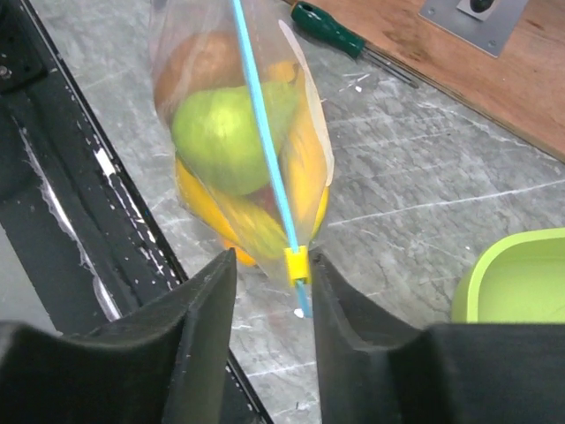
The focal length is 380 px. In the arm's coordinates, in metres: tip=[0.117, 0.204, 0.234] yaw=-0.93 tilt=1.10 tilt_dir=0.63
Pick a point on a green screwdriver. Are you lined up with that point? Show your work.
Green screwdriver: at (312, 19)
Where the gripper would land, going straight down: (277, 282)
Error right in the image ≈ 0.036 m
Error up in the image ≈ 0.275 m
Image right, in the arm's axes = (cos(yaw), sin(yaw)) = (cos(-0.93), sin(-0.93)) = (0.598, -0.802)
Image up, in the arm's axes = (-sin(yaw), cos(yaw)) = (0.802, 0.598)
Move = error right × image right + error up × image up = 0.036 × (0.598, -0.802) + 0.275 × (0.802, 0.598) = (0.242, 0.136) m
Goal = tip + move = (0.117, 0.204) + (0.242, 0.136) = (0.359, 0.340) m
Distance to move = √(0.242² + 0.136²) = 0.278 m
Lined up (within 0.02 m)? 0.278 ≥ 0.02, so no
